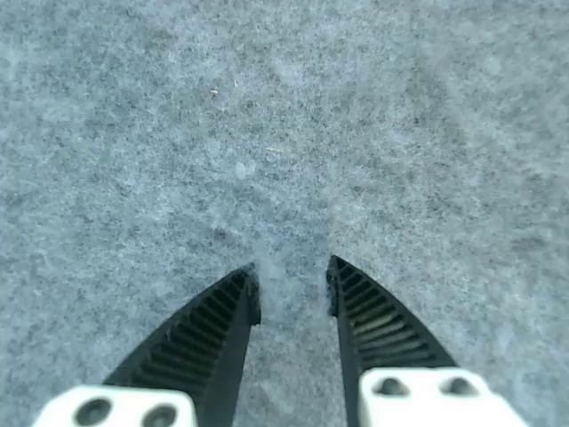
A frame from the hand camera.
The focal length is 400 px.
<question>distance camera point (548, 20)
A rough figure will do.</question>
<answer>~130 millimeters</answer>
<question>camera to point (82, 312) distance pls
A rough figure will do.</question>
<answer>~133 millimeters</answer>
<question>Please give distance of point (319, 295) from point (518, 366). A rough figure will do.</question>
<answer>~66 millimeters</answer>
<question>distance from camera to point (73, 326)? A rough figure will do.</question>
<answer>~133 millimeters</answer>
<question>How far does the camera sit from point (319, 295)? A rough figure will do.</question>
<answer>~130 millimeters</answer>
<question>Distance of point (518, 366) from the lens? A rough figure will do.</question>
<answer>~126 millimeters</answer>
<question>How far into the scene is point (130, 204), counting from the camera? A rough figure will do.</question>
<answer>~134 millimeters</answer>
